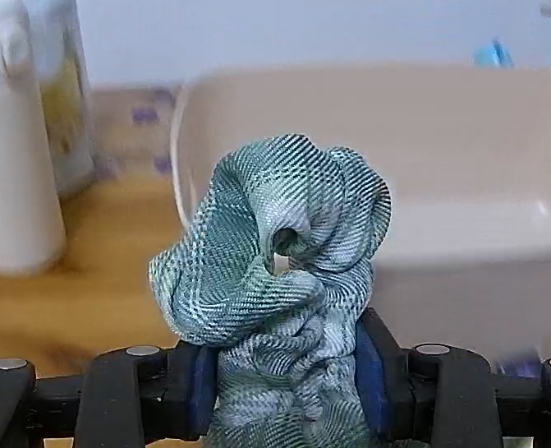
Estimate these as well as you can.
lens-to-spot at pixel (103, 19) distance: 24.0 inches.
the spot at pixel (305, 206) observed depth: 4.8 inches.
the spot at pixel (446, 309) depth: 9.4 inches.
